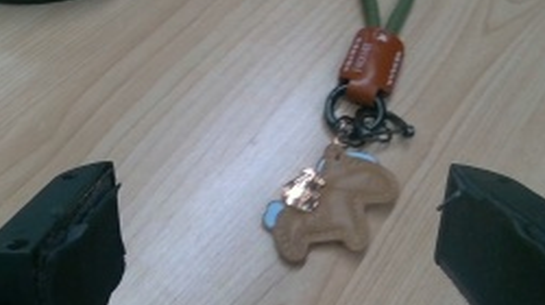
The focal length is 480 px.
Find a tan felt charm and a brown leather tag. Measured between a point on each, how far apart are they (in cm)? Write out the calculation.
Tan felt charm: pixel (360, 184), depth ≈ 19.6 cm
Brown leather tag: pixel (373, 59), depth ≈ 21.9 cm
Gap across the image ≈ 5.9 cm
Depth gap = 21.9 - 19.6 = 2.3 cm
Straight-line distance = √(gap across the image² + depth gap²) = √(5.9² + 2.3²) = 6.3 cm
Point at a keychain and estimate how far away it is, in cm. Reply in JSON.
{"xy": [319, 212], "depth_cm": 19.2}
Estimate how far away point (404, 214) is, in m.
0.20
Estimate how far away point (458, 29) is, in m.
0.24
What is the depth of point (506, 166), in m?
0.21
